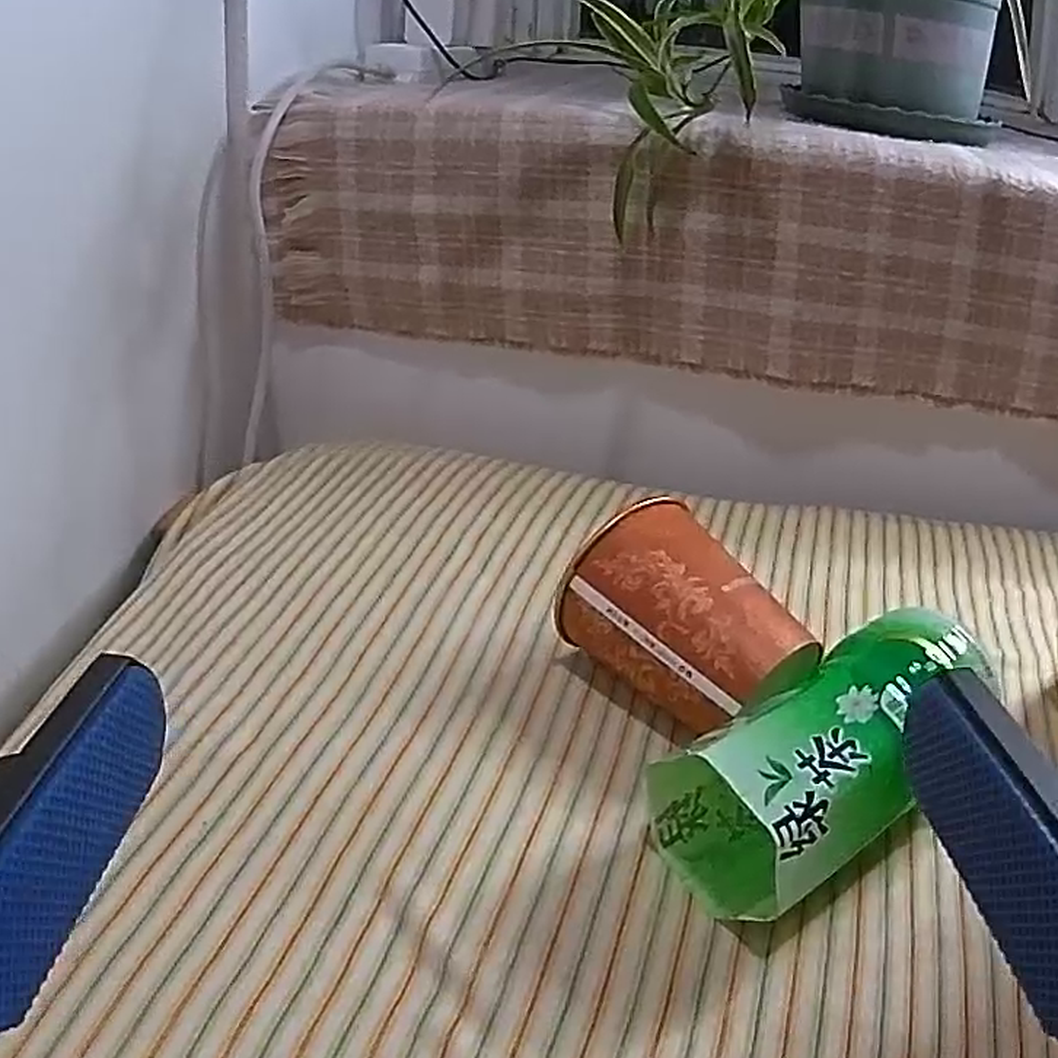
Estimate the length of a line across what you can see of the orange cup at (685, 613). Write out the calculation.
Actual span ≈ 6.2 cm
Edge pixels: (616, 681), (738, 562)
Apparent span = √((738 - 616)² + (681 - 562)²) = 170 px
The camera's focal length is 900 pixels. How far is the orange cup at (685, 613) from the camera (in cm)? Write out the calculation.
Depth = focal length · actual span / apparent span = 900 · 6.2 / 170 = 32.8 cm
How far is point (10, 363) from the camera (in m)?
0.343
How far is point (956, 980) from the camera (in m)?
0.209
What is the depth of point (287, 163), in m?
0.484
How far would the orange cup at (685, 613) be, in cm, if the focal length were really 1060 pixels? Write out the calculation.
Depth = focal length · actual span / apparent span = 1060 · 6.2 / 170 = 38.7 cm
